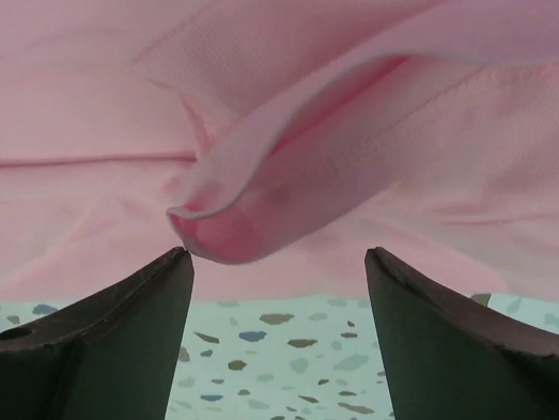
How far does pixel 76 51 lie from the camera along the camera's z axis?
152 millimetres

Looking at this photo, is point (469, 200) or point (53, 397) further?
point (469, 200)

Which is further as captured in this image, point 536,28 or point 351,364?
point 351,364

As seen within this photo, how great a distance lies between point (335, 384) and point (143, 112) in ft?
0.78

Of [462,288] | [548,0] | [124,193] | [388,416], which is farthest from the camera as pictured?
[388,416]

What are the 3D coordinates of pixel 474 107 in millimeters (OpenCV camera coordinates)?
(68, -36, 146)

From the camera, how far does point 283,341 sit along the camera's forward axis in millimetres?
275

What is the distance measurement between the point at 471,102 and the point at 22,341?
0.474 ft

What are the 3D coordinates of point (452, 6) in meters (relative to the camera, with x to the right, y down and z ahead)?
(0.052, -0.061, 0.125)

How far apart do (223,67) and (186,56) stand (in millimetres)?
14

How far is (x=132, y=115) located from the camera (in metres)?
0.17

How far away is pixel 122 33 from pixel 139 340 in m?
0.11

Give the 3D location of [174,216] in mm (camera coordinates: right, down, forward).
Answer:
(-40, 2, 161)

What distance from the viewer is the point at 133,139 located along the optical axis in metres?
0.18

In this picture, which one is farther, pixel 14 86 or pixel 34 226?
pixel 34 226

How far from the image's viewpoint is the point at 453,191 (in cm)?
17.2

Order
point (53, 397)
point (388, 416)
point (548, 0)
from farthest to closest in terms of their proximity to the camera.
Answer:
point (388, 416) > point (548, 0) > point (53, 397)

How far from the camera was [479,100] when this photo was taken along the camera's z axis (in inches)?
5.66

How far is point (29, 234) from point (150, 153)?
0.09m

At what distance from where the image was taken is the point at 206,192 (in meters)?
0.15

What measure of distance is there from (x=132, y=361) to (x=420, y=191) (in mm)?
128

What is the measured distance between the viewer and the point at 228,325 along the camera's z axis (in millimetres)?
267

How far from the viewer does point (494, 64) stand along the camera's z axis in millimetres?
127
